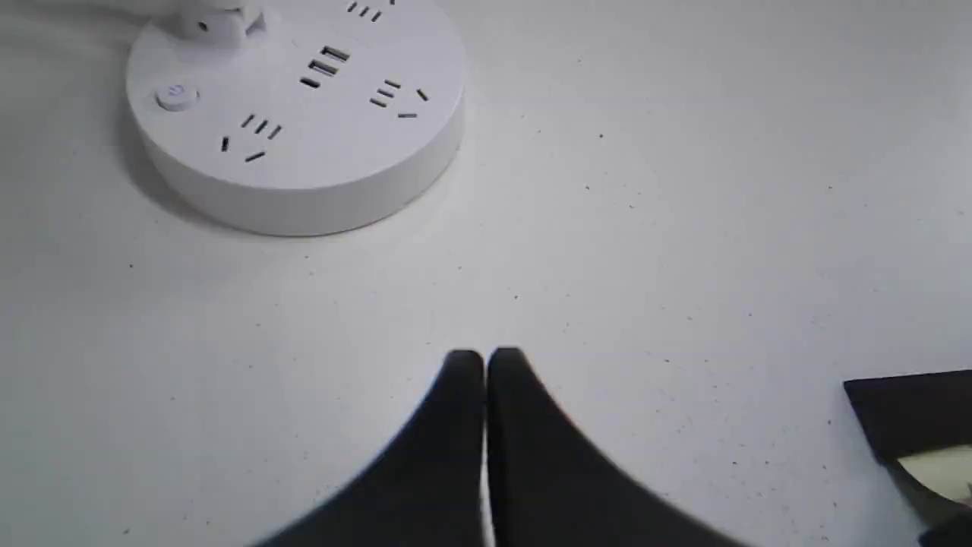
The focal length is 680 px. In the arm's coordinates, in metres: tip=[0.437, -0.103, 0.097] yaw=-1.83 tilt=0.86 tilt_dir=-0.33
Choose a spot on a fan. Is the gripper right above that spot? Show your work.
Fan: at (910, 417)
Spot straight below the gripper: (448, 503)
Error right in the picture ≈ 0.179 m
Error up in the picture ≈ 0.032 m
Picture right, in the arm's axes = (cos(yaw), sin(yaw)) = (cos(-1.83), sin(-1.83)) = (-0.256, -0.967)
Picture up, in the arm's axes = (-sin(yaw), cos(yaw)) = (0.967, -0.256)
Move = error right × picture right + error up × picture up = 0.179 × (-0.256, -0.967) + 0.032 × (0.967, -0.256) = (-0.015, -0.181) m
Goal = tip + move = (0.437, -0.103) + (-0.015, -0.181) = (0.422, -0.284) m
Distance to move = √((-0.015)² + (-0.181)²) = 0.182 m
Lined up (within 0.02 m)? 0.182 ≥ 0.02, so no
